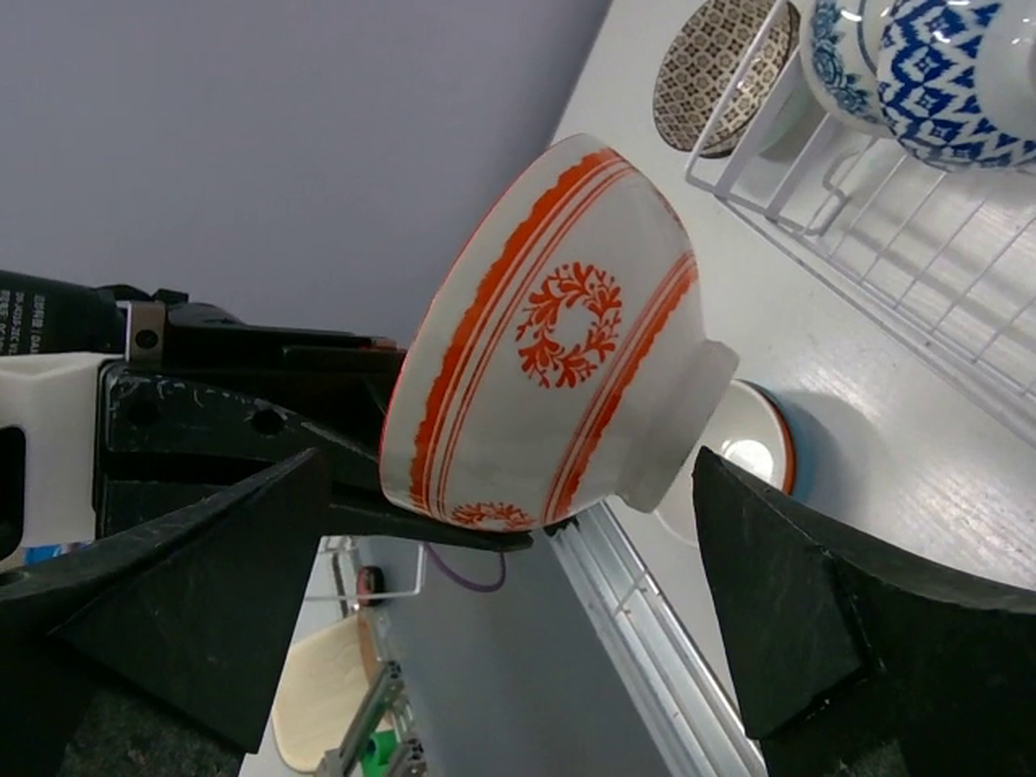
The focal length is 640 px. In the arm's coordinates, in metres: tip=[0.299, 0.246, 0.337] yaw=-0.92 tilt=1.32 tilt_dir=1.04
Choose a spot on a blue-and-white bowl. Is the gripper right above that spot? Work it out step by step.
Blue-and-white bowl: at (947, 81)
Where the gripper would land: (508, 463)
Gap right in the image ≈ 0.033 m
Gap up in the image ≈ 0.170 m
Image right, in the arm's axes = (cos(yaw), sin(yaw)) = (cos(-0.92), sin(-0.92)) = (0.606, -0.796)
Image up, in the arm's axes = (-sin(yaw), cos(yaw)) = (0.796, 0.606)
Move = gap right * image right + gap up * image up = 0.033 * (0.606, -0.796) + 0.170 * (0.796, 0.606) = (0.155, 0.077) m
Goal = tip + move = (0.299, 0.246) + (0.155, 0.077) = (0.454, 0.323) m
Length of the move = sqrt(0.155^2 + 0.077^2) = 0.173 m
Lined up (within 0.02 m)? 0.173 >= 0.02, so no
